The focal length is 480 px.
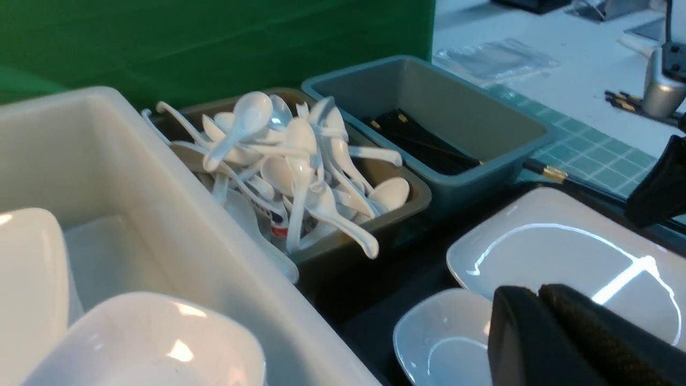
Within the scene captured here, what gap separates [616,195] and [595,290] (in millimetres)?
168

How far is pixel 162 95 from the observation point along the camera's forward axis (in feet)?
1.993

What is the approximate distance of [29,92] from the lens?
0.512 meters

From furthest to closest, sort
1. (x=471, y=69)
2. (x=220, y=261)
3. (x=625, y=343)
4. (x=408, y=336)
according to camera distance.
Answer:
(x=471, y=69) > (x=408, y=336) > (x=220, y=261) > (x=625, y=343)

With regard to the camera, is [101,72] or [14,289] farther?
[101,72]

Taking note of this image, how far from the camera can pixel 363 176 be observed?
0.590 m

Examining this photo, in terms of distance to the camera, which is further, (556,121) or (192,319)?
(556,121)

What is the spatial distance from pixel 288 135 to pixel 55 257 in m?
0.263

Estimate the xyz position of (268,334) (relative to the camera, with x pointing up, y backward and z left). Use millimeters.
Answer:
(-95, -339, 53)

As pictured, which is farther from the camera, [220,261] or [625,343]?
[220,261]

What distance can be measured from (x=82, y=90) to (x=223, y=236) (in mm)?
289

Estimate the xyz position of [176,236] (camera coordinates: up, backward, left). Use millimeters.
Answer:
(-35, -459, 160)

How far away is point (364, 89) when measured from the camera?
0.781 metres

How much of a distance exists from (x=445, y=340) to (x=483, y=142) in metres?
0.361

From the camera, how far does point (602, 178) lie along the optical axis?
0.732m

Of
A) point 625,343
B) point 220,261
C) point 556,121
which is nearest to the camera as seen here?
point 625,343

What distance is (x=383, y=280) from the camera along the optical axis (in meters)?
0.536

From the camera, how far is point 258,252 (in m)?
0.359

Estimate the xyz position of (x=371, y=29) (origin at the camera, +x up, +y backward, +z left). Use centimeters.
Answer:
(27.2, -77.6, -4.2)

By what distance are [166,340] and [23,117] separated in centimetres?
33.6

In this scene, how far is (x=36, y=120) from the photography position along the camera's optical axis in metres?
0.499

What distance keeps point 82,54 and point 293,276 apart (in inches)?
13.72

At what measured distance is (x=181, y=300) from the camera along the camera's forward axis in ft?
0.995
